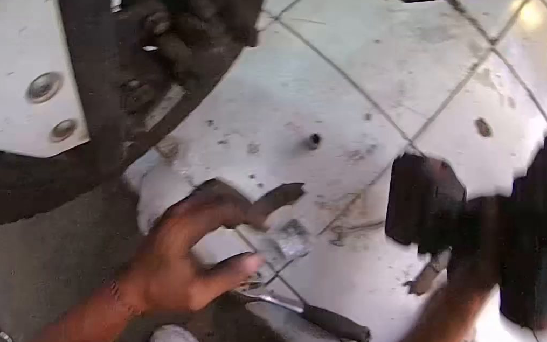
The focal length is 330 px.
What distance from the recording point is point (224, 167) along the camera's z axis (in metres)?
0.511

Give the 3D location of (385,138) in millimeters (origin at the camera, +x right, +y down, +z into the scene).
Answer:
(180, -57, 514)

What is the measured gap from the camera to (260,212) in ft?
1.650

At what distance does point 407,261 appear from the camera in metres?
0.498

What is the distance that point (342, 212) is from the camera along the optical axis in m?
0.504

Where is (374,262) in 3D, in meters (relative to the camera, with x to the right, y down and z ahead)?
(0.163, 0.139, 0.496)

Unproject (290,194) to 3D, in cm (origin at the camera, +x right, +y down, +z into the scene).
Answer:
(2.6, 3.5, 50.4)

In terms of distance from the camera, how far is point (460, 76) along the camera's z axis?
52.0 centimetres

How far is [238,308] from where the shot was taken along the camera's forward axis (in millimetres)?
509

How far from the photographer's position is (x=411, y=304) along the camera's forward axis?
0.483 meters

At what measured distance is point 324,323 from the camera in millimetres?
486

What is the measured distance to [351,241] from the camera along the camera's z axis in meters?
0.500
